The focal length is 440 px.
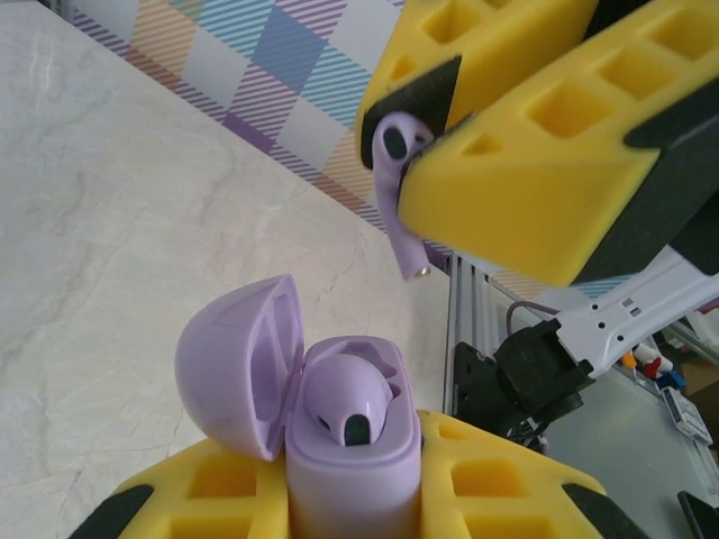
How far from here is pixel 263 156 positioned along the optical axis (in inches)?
25.41

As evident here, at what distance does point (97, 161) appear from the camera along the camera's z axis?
464 mm

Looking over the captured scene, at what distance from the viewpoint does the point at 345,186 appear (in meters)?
0.74

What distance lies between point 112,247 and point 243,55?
396 millimetres

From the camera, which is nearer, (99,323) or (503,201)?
(503,201)

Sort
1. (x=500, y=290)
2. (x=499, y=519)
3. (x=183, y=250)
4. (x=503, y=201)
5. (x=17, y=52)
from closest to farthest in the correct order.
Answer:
(x=499, y=519), (x=503, y=201), (x=183, y=250), (x=17, y=52), (x=500, y=290)

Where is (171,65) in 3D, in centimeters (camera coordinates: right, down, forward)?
(-28.5, -32.2, 68.7)

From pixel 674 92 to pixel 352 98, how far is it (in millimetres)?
638

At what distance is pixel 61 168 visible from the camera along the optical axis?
17.03 inches

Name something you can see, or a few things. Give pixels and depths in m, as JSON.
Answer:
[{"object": "pale lilac charging case", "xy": [337, 466], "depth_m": 0.055}, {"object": "aluminium rail", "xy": [467, 303], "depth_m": 0.681}]

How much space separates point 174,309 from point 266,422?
36.6 centimetres

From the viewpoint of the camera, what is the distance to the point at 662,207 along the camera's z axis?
0.08 meters

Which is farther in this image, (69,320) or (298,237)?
(298,237)

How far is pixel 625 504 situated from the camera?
0.56 m

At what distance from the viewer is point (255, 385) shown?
6.4 cm

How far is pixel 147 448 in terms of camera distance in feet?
1.02

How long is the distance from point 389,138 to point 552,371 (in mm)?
403

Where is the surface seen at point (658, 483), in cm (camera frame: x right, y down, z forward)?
(44.6, 31.0, 63.6)
